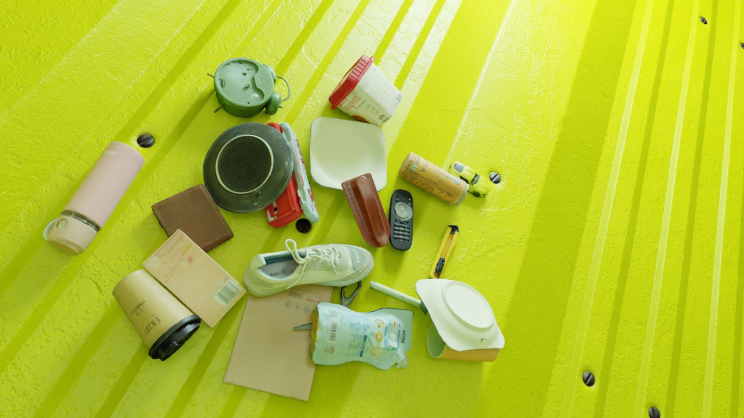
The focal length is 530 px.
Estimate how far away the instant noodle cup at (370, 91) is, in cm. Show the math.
Edges: (373, 57), (337, 109)
Actual size across the view ≈ 13.4 cm
Size in the image = √((373 - 337)² + (109 - 57)²) = 63 px
Depth = focal length × actual size / size in the image = 530 × 13.4 / 63 = 112.7 cm
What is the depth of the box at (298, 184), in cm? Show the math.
Edges: (269, 122), (296, 220)
Actual size across the view ≈ 19.8 cm
Size in the image = √((296 - 269)² + (220 - 122)²) = 102 px
Depth = focal length × actual size / size in the image = 530 × 19.8 / 102 = 102.9 cm
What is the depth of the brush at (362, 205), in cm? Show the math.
Edges: (354, 177), (382, 246)
Actual size across the view ≈ 14.4 cm
Size in the image = √((382 - 354)² + (246 - 177)²) = 74 px
Depth = focal length × actual size / size in the image = 530 × 14.4 / 74 = 103.1 cm
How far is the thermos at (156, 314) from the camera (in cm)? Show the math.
Edges: (117, 283), (182, 345)
Actual size across the view ≈ 14.4 cm
Size in the image = √((182 - 117)² + (345 - 283)²) = 90 px
Depth = focal length × actual size / size in the image = 530 × 14.4 / 90 = 84.8 cm
